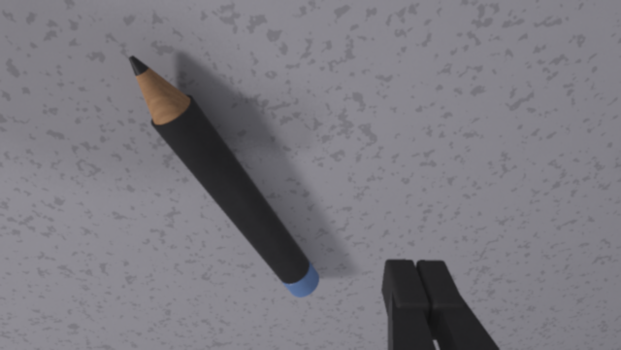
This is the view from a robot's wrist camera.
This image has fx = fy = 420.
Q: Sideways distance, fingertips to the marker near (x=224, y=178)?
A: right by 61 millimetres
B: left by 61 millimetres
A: B: left by 61 millimetres
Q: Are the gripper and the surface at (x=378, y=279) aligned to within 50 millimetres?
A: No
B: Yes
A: A: No
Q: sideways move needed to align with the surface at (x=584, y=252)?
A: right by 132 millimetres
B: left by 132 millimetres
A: A: right by 132 millimetres
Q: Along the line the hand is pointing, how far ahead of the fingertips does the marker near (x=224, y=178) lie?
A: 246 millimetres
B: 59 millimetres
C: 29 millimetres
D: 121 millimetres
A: B: 59 millimetres
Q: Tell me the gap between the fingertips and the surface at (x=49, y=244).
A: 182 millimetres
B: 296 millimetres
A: A: 182 millimetres
